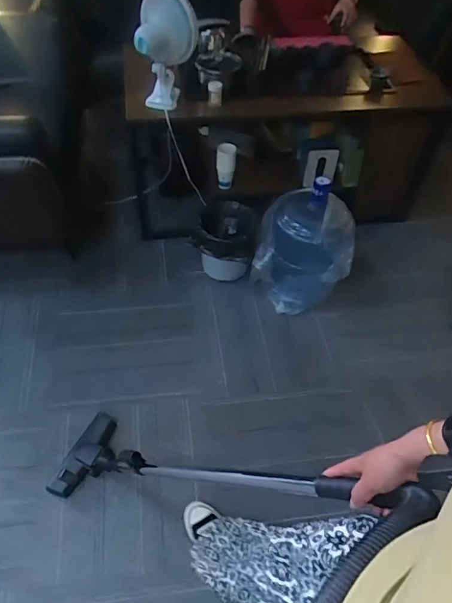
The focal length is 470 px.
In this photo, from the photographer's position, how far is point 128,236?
1.948 meters

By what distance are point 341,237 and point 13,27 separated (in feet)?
4.975

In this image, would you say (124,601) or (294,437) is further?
(294,437)

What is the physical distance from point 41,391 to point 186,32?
1175mm

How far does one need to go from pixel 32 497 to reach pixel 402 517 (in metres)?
1.174

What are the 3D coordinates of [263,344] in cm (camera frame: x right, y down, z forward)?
(13.3, 15.3, 167.2)

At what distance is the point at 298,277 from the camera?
1.698 m

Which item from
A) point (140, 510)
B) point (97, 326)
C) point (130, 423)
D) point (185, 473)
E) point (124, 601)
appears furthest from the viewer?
point (97, 326)

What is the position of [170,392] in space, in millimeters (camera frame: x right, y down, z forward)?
(-186, 302, 1536)

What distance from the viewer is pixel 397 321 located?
71.68 inches

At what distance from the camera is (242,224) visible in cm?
185.2

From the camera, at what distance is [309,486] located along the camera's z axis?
681mm

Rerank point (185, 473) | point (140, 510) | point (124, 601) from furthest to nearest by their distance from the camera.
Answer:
point (140, 510)
point (124, 601)
point (185, 473)

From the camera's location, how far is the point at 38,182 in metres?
1.646

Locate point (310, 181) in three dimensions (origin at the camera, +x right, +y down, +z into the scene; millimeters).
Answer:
(351, -501, 1988)

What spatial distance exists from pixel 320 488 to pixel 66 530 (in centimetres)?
87.2

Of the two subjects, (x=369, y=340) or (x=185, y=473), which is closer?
(x=185, y=473)

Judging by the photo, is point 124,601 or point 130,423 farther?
point 130,423

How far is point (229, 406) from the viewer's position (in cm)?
150.5

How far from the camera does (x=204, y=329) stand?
168.3 cm

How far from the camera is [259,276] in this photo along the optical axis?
1.766 meters

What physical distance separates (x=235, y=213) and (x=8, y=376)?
3.372 ft

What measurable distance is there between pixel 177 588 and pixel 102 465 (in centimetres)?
38.5
